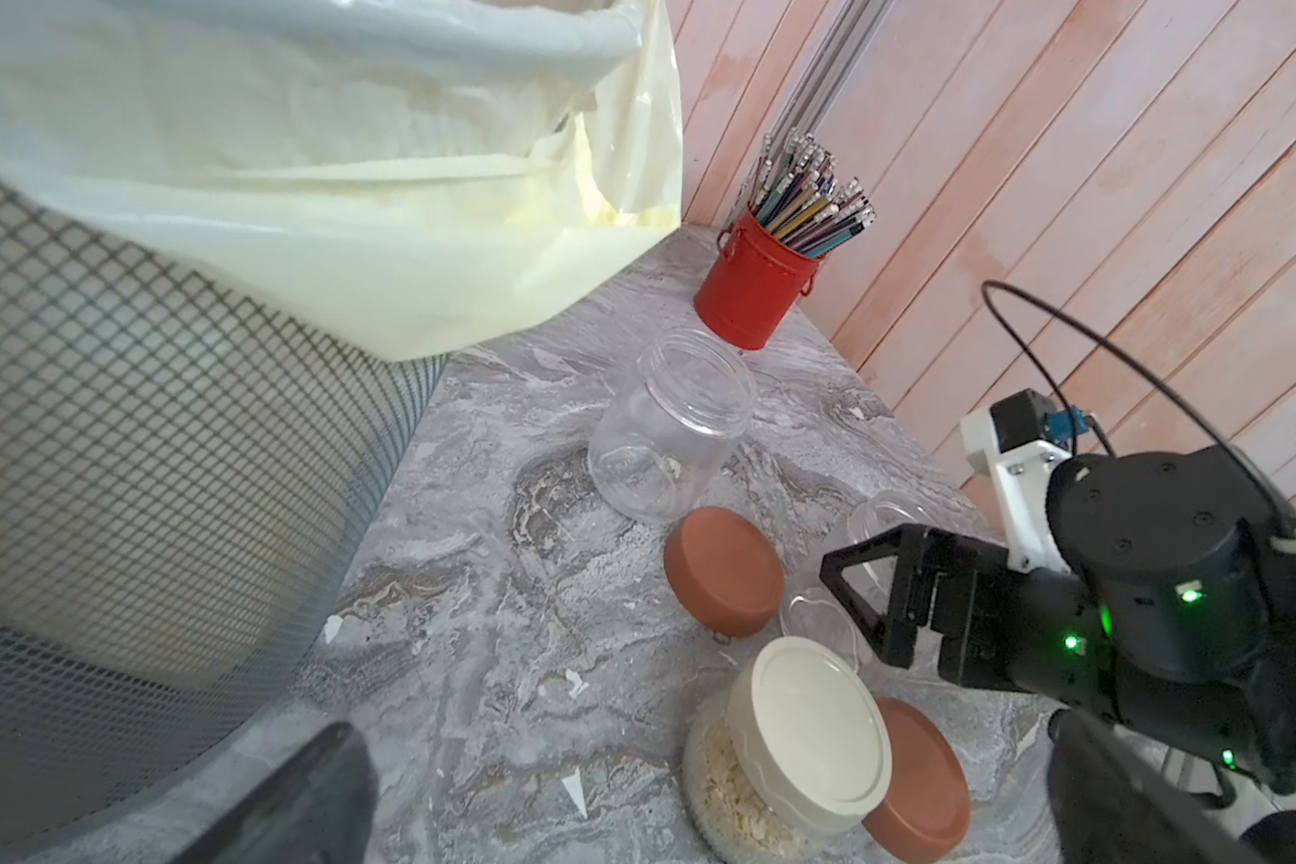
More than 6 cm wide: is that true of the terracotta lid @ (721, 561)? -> Yes
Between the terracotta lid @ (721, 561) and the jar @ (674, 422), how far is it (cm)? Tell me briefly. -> The Euclidean distance from the jar @ (674, 422) to the terracotta lid @ (721, 561) measures 10.0 cm.
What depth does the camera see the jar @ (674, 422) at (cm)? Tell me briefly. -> Along the camera's viewing axis, the jar @ (674, 422) is 39.1 cm out.
